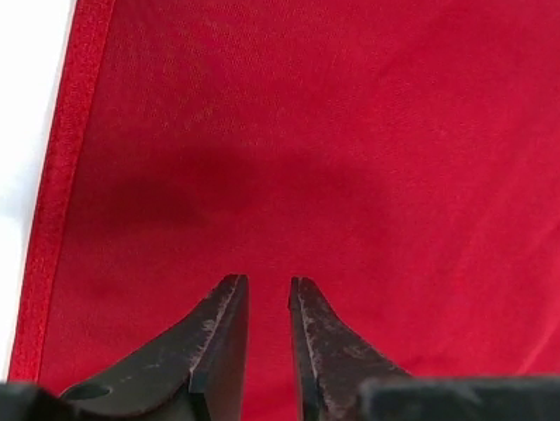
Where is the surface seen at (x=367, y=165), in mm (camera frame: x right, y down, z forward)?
(29, -15, 180)

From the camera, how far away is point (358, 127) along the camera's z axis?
0.566 feet

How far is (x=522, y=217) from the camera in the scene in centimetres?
21.5

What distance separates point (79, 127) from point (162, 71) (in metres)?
0.026

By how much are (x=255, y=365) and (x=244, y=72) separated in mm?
107

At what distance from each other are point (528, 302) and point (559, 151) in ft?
0.234

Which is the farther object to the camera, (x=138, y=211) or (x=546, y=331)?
(x=546, y=331)

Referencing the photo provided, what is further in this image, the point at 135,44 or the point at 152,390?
the point at 135,44

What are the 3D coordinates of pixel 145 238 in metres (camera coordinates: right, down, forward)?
(-0.040, 0.009, 0.166)

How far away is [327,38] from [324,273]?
3.16 inches

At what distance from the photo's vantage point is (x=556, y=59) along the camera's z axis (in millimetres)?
186

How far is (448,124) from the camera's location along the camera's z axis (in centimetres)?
18.3

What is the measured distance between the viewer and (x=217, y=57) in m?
0.148

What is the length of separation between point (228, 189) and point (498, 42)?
3.86 inches

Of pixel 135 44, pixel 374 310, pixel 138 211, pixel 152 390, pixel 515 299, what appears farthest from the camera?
pixel 515 299

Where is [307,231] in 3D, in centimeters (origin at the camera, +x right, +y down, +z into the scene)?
(0.9, 0.7, 18.4)

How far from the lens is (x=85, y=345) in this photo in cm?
17.5

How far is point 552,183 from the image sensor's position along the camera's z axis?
0.695 ft

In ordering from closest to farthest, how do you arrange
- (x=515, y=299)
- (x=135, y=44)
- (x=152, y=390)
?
1. (x=152, y=390)
2. (x=135, y=44)
3. (x=515, y=299)

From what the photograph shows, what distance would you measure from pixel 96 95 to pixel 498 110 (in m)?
0.130

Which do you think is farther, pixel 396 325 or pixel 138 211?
pixel 396 325

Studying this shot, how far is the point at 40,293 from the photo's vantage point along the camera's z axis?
160mm

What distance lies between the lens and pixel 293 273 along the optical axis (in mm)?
190
